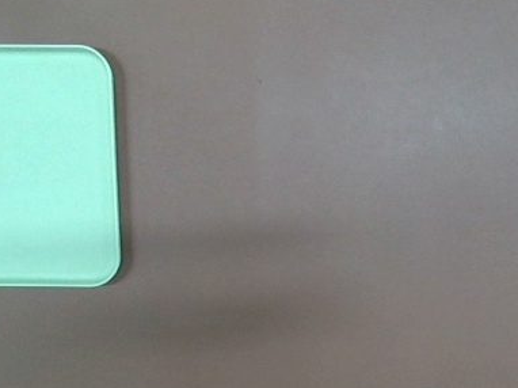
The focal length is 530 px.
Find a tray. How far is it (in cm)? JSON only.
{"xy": [10, 202], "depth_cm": 58.7}
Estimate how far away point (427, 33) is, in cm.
56.5
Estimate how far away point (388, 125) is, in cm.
57.8
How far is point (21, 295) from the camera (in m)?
0.603
